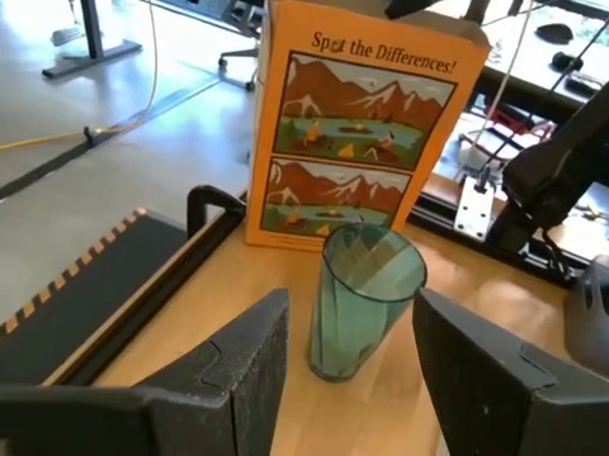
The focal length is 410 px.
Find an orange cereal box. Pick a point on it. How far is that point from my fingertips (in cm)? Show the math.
Where the fingertips would meet: pixel (350, 304), depth ~ 11.0 cm
Orange cereal box: pixel (368, 76), depth ~ 38.5 cm
Ahead = object depth - fingertip depth = 38.5 - 11.0 = 27.5 cm
Right of the fingertips ~ 4.3 cm
Down from the fingertips ~ -16.5 cm
Distance = sqrt(ahead**2 + right**2 + down**2) = sqrt(27.5**2 + 4.3**2 + (-16.5)**2) = 32.4 cm
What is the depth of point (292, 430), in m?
0.384
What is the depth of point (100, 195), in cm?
177.7
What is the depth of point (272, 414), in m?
0.085
